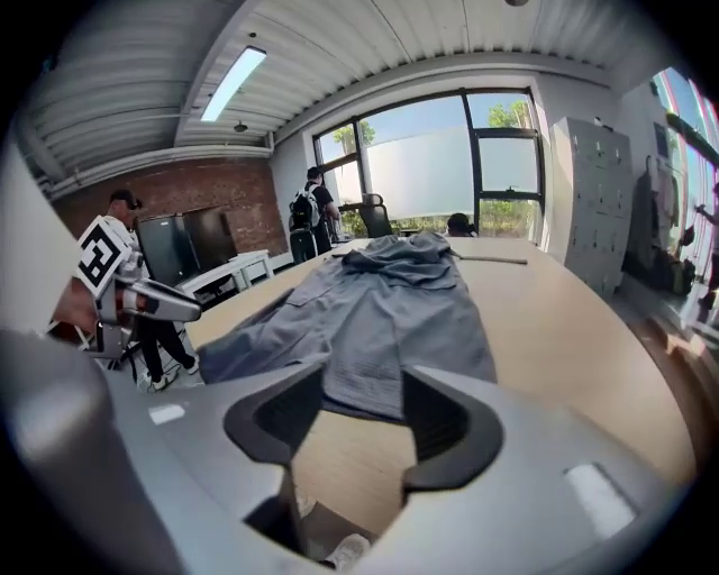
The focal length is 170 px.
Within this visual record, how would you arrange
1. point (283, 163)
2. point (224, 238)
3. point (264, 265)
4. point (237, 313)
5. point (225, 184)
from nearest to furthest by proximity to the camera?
point (237, 313) < point (224, 238) < point (264, 265) < point (225, 184) < point (283, 163)

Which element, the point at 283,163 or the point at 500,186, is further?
the point at 283,163

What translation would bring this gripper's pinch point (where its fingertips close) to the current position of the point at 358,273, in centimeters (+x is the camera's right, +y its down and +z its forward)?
(-1.0, -8.7, 37.5)

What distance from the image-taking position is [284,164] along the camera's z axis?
2.687 metres

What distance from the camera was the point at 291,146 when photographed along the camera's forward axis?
8.053ft

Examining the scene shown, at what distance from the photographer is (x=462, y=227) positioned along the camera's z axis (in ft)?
4.165

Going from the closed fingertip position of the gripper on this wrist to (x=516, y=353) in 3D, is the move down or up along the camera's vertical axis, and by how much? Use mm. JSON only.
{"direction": "down", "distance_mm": 36}

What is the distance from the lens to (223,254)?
111.6 centimetres

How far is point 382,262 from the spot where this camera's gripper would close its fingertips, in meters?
0.393

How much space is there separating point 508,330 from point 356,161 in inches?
118.78

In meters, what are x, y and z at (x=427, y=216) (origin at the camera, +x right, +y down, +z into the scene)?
(0.924, -1.025, 2.319)

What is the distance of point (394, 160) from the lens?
7.063 ft

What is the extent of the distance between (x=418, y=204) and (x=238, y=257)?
235.5cm

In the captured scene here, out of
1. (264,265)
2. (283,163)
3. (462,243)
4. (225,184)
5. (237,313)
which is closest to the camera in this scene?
(237,313)

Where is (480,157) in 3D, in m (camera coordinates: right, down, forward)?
(1.459, -1.618, 1.591)

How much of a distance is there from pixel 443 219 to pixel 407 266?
2.250 metres

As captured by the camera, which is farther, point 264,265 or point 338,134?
point 338,134

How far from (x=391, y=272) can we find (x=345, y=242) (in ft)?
9.387

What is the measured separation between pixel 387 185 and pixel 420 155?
669 millimetres

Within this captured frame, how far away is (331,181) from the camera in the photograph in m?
2.749

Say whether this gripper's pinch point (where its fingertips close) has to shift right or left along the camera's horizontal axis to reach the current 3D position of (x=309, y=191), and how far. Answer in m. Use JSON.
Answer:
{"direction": "left", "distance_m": 0.560}

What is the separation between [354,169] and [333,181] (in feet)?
1.601

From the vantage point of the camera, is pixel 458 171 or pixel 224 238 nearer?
pixel 224 238

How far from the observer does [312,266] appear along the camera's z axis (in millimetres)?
658

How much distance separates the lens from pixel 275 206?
3.177 m

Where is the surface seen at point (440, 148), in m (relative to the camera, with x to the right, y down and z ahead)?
(1.018, -1.833, 1.792)

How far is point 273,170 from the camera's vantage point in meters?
2.864
